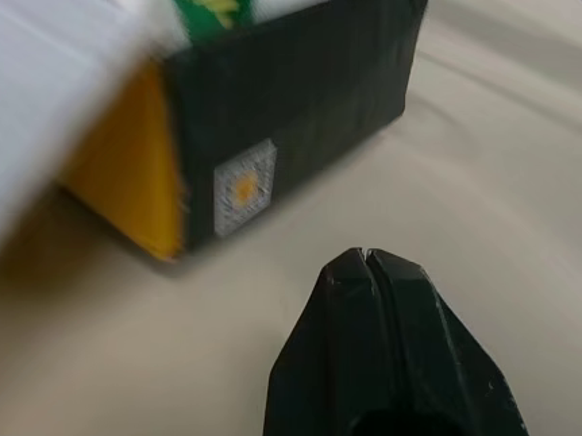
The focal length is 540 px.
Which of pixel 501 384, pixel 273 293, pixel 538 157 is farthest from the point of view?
pixel 538 157

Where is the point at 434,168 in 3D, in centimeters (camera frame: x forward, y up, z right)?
(24.0, 2.3, 6.5)

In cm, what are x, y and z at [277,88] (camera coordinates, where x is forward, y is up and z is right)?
(16.7, 4.0, -0.4)

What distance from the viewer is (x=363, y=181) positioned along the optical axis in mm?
227

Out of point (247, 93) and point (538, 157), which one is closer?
point (247, 93)

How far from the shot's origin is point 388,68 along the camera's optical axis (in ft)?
0.71

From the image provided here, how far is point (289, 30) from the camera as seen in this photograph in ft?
0.52

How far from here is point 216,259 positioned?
186 millimetres

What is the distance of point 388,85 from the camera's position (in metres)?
0.22

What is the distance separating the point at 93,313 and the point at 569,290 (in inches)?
6.67

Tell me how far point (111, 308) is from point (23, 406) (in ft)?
0.12

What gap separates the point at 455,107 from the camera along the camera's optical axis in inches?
11.01

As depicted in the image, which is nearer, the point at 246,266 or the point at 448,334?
the point at 448,334

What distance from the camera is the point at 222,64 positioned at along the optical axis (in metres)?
0.15

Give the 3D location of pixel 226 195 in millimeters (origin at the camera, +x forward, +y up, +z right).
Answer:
(172, 7, -20)

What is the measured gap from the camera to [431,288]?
0.253ft

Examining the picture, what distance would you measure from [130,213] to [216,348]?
50 millimetres

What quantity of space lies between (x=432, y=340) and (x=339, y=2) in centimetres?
13.6

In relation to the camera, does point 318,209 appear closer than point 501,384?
No

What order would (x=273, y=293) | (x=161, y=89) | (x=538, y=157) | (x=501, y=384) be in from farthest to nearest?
(x=538, y=157) > (x=273, y=293) > (x=161, y=89) > (x=501, y=384)

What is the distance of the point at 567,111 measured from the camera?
0.30 meters

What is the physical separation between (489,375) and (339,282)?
2.4 centimetres

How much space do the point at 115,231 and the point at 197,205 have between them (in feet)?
0.14
